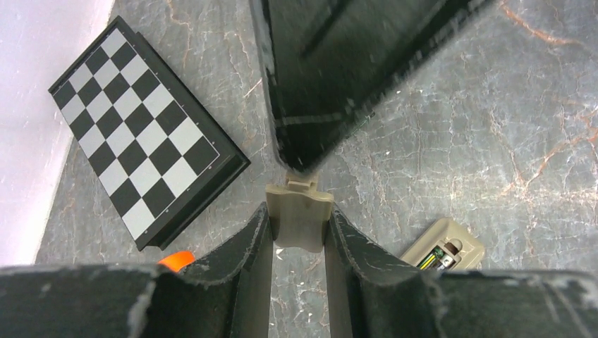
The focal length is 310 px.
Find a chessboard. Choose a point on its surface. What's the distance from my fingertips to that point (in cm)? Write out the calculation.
Where the fingertips would meet: at (299, 208), depth ≈ 14.9 cm
Chessboard: at (167, 160), depth ≈ 36.1 cm
Forward = object depth - fingertip depth = 36.1 - 14.9 = 21.2 cm
Right of the fingertips ≈ -16.0 cm
Down from the fingertips ≈ -3.0 cm
Total distance = √(forward² + right² + down²) = √(21.2² + (-16.0)² + (-3.0)²) = 26.7 cm
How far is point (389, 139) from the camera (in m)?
0.330
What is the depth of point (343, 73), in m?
0.075
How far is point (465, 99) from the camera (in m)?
0.317
